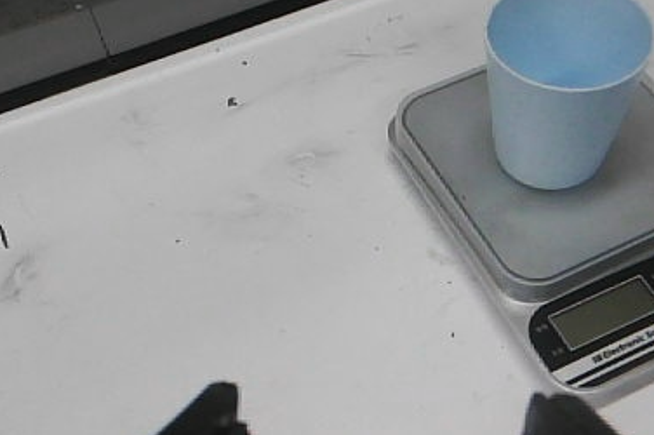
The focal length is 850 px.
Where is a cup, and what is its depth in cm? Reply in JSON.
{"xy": [569, 42], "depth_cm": 42.4}
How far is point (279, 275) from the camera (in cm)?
45.9
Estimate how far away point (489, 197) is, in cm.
43.8
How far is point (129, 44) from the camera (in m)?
0.56
